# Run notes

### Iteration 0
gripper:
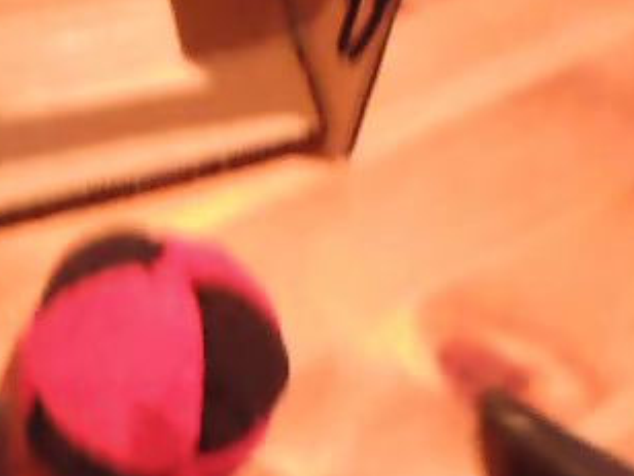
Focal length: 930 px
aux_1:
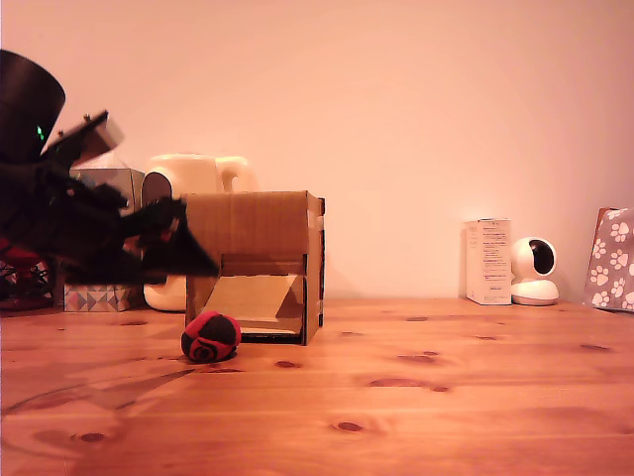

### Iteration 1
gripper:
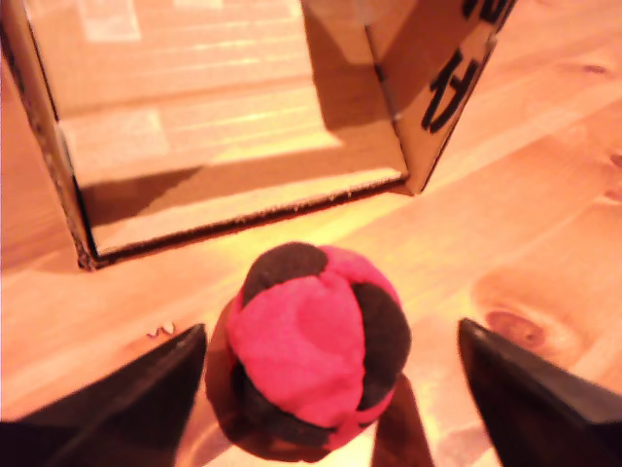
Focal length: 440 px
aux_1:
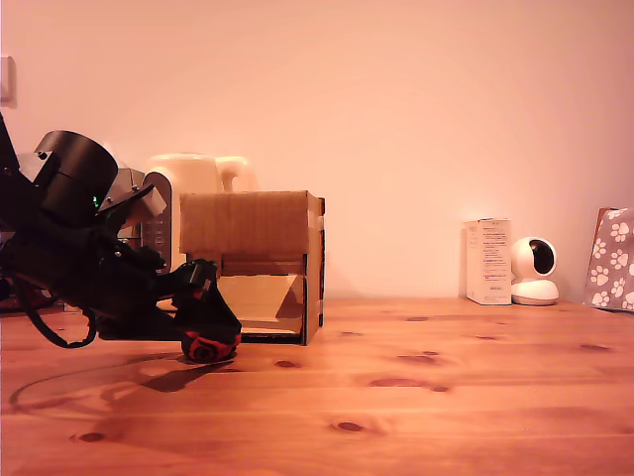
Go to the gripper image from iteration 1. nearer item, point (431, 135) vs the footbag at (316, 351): the footbag at (316, 351)
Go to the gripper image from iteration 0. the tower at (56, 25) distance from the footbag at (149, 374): 5 inches
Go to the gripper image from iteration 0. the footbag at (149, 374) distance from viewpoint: 7 inches
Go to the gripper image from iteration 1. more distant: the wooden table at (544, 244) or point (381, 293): the wooden table at (544, 244)
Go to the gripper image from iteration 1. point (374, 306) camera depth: 5 inches
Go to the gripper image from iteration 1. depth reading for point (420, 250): 7 inches
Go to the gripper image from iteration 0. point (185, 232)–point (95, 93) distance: 2 inches
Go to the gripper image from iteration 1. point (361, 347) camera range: 4 inches
